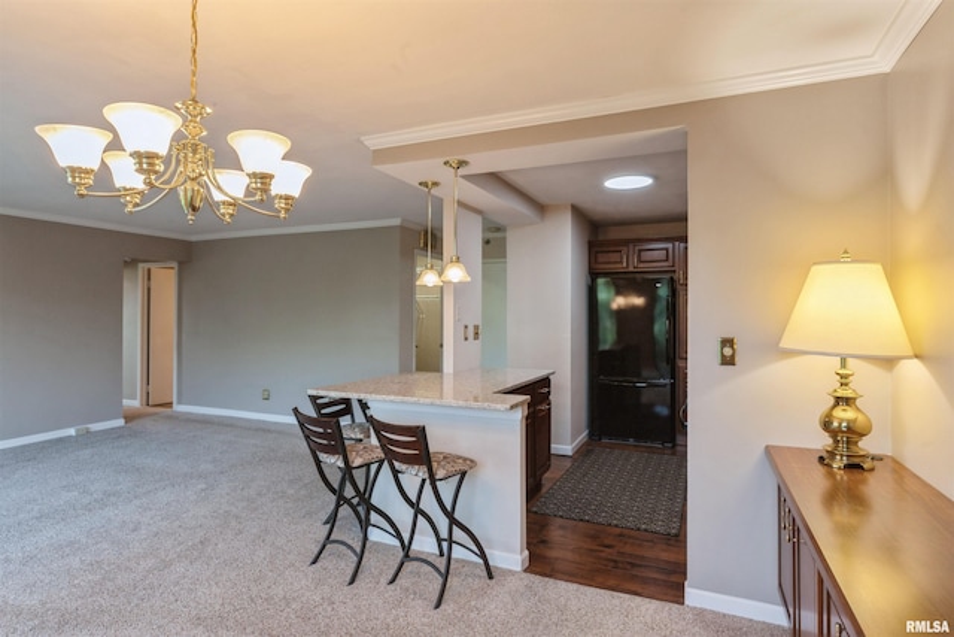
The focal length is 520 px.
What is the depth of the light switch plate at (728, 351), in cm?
227.7
